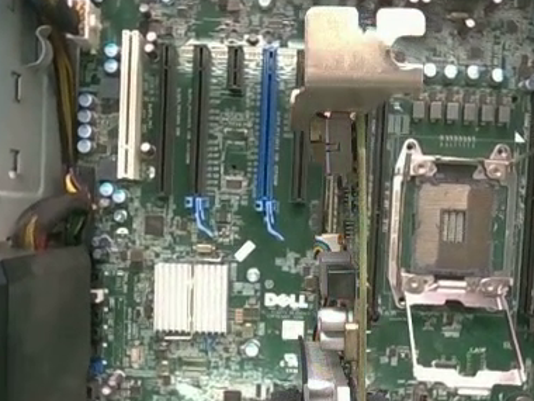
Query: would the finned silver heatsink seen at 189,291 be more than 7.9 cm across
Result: No
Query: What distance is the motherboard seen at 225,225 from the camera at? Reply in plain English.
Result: Approximately 33.8 cm.
